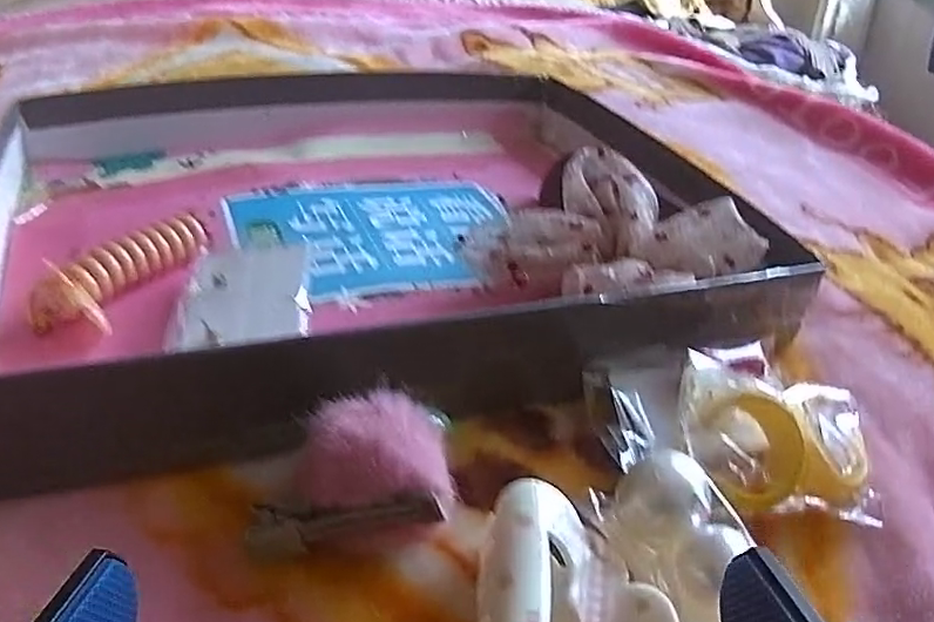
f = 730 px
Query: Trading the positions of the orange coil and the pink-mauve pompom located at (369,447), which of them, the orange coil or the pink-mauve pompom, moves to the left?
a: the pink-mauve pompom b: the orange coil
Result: a
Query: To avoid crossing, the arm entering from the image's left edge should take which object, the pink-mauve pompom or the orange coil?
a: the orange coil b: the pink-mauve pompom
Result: a
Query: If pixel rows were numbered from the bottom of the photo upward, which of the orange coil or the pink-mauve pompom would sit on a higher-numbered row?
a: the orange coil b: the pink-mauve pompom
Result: a
